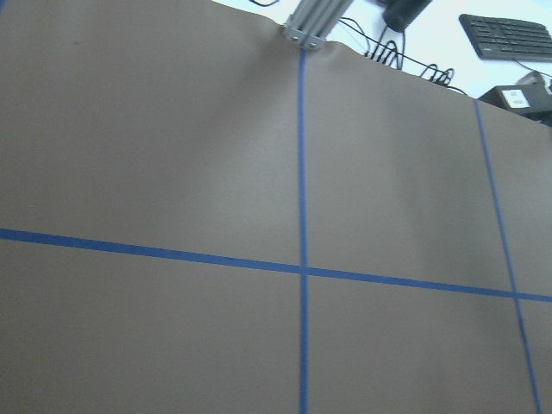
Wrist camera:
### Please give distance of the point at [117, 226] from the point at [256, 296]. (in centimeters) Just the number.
17.4

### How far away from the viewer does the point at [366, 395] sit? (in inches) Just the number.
19.2

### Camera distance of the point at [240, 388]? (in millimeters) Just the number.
424

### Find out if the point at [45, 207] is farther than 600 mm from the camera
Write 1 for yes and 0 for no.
0

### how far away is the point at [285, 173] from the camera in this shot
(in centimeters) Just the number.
55.4

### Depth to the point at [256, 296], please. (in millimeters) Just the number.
470

